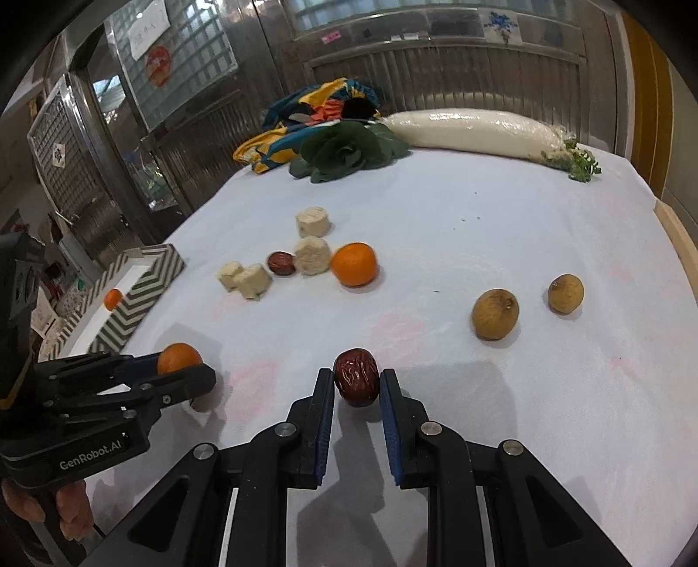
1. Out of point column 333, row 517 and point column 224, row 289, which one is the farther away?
Point column 224, row 289 lies farther out.
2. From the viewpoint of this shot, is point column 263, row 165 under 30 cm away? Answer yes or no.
no
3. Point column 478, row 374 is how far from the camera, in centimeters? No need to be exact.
About 13 cm from the camera.
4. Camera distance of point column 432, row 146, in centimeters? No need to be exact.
It's roughly 35 cm from the lens.
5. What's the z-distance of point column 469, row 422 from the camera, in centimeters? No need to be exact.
Maybe 11 cm.
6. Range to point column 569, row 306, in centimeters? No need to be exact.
Around 12 cm.
